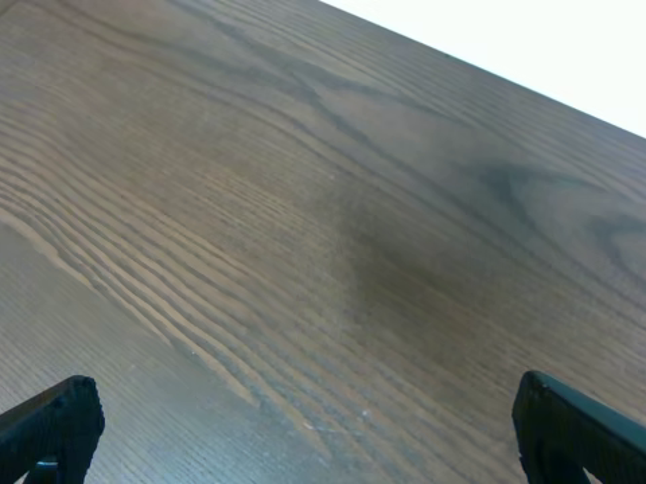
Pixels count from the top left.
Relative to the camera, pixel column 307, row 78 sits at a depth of 40.7 cm.
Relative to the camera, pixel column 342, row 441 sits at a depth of 29.2 cm.
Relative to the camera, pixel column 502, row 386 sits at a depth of 30.6 cm.
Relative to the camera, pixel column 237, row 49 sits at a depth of 42.2 cm.
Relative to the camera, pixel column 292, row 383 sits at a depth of 30.6 cm.
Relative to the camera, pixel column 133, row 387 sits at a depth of 30.3 cm.
